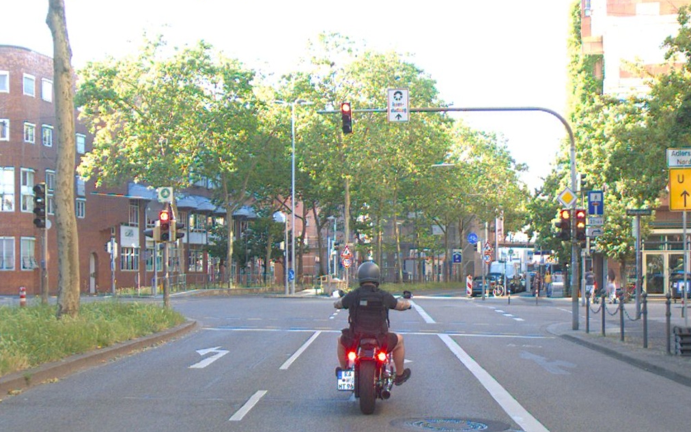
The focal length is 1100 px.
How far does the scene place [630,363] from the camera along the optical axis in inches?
747

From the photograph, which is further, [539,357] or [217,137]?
[217,137]

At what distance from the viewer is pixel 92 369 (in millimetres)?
16998

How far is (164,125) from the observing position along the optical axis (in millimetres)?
70786

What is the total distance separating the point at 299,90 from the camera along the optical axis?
7037 centimetres

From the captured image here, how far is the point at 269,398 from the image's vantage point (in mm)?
13253

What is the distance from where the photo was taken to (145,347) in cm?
2143

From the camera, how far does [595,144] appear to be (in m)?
59.0

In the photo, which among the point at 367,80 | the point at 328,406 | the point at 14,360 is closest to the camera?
the point at 328,406

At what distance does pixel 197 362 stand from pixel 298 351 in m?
3.07

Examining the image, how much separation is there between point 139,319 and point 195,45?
173ft

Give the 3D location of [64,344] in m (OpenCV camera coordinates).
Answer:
(-4.48, 1.97, 17.76)

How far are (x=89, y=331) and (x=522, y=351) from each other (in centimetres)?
814

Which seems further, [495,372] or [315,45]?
[315,45]

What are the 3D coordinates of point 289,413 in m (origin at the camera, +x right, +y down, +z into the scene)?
(-0.60, 2.04, 11.88)

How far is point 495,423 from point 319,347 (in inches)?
424

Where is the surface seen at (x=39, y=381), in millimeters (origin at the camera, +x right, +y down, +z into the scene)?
(-4097, 2110, 14898)

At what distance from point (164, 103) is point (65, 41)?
49.5 metres

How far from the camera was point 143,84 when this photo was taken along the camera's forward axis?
2779 inches

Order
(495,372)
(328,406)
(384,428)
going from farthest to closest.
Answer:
(495,372)
(328,406)
(384,428)

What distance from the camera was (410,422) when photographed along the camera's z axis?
11.3m

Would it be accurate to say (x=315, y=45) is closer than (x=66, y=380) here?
No

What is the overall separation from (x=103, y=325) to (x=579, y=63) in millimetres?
57373
